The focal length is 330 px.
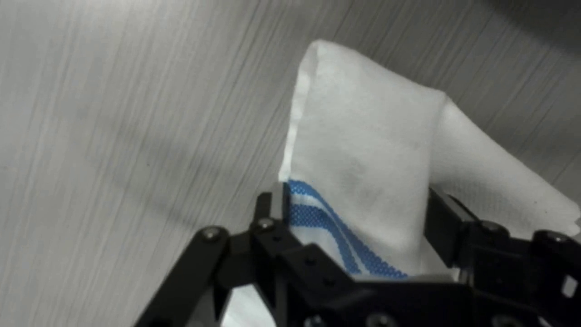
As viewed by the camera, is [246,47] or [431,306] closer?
[431,306]

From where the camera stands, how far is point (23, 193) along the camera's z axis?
171 mm

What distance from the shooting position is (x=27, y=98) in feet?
0.509

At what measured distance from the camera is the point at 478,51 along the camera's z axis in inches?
5.81

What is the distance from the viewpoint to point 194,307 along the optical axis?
0.082 m

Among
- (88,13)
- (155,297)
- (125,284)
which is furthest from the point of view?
(125,284)

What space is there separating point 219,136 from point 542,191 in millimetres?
154

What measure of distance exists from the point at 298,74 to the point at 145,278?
14.0 cm

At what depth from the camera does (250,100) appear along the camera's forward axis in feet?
0.510

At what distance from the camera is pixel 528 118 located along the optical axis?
0.156 m

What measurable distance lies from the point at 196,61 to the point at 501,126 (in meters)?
0.145

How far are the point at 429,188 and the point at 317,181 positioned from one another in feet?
0.174

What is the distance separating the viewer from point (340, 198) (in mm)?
162

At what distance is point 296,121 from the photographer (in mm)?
156

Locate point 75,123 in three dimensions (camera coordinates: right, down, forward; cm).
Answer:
(-10.3, -2.0, 15.9)

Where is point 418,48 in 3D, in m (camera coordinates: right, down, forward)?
(0.056, -0.051, 0.147)

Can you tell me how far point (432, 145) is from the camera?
15.6 centimetres

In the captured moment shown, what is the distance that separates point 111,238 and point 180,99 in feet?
0.284

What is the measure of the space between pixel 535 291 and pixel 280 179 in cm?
10.9

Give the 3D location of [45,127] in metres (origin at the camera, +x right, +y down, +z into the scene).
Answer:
(-0.118, -0.018, 0.160)

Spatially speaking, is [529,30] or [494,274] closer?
[494,274]

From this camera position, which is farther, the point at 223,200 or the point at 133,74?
the point at 223,200

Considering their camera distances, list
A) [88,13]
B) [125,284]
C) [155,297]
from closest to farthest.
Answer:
[155,297], [88,13], [125,284]
